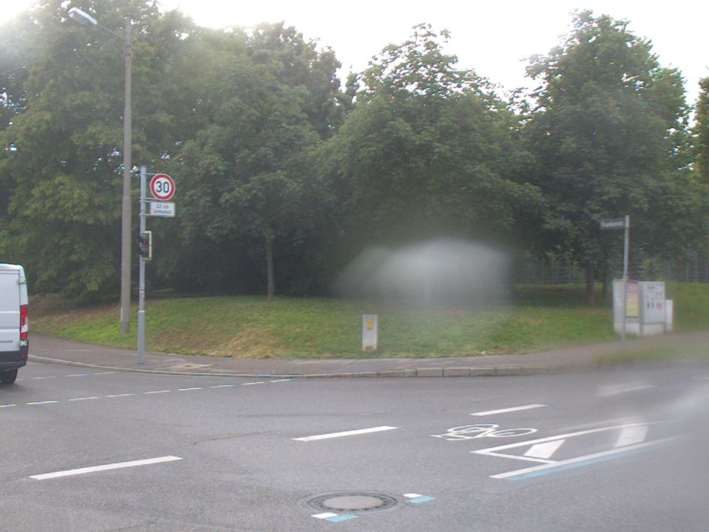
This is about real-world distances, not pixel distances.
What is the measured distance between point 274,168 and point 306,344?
8659 millimetres

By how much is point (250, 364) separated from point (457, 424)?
10.3 metres

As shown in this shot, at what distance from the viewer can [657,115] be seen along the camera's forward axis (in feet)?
96.8

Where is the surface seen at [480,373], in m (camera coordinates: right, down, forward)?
(2.45, 1.99, 17.78)

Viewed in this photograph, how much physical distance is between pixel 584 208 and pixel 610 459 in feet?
66.6

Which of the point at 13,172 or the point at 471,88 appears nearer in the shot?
the point at 471,88

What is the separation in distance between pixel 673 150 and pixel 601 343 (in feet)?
37.3

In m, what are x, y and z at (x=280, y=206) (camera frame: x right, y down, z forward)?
(-2.86, -2.20, 35.67)

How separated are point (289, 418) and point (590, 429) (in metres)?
3.87

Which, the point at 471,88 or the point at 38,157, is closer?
the point at 471,88

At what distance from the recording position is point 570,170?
1102 inches

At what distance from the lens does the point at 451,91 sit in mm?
27954

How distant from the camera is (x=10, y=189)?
146 ft

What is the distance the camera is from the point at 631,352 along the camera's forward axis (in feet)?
67.7

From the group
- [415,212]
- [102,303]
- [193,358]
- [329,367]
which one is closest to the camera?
[329,367]

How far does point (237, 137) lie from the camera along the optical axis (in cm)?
3044

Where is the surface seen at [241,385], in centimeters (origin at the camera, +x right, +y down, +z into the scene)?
(-211, 213, 1698)

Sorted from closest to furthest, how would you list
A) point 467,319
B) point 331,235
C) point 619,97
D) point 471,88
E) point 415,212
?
1. point 467,319
2. point 471,88
3. point 619,97
4. point 415,212
5. point 331,235

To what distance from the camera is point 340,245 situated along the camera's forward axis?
38.3m

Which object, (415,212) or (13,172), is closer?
(415,212)

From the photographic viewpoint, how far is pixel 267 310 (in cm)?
2731

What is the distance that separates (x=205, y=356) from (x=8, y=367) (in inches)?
288

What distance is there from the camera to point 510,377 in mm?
17407
